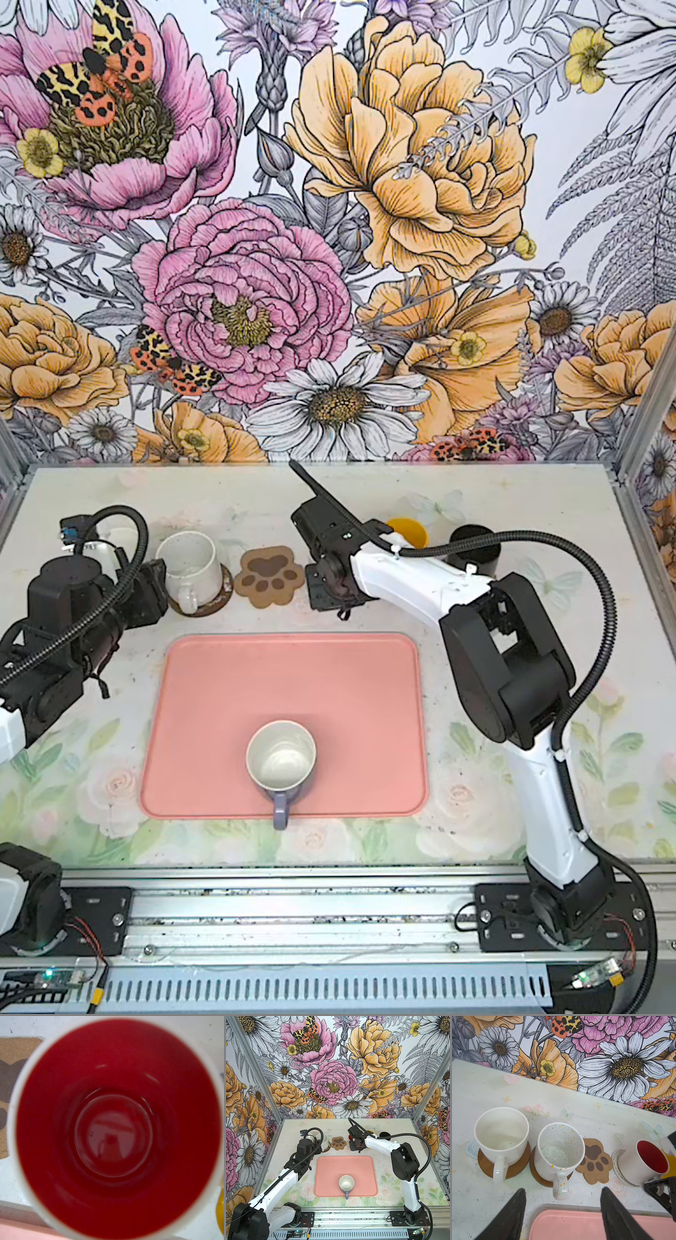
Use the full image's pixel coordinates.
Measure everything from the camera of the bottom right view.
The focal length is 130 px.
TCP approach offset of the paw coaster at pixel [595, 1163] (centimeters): 20
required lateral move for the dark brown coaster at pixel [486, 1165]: left
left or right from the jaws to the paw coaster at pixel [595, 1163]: right
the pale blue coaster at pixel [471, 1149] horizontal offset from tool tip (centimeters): 20 left
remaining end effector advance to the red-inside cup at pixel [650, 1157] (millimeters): 194
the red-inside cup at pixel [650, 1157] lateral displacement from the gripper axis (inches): 9 right
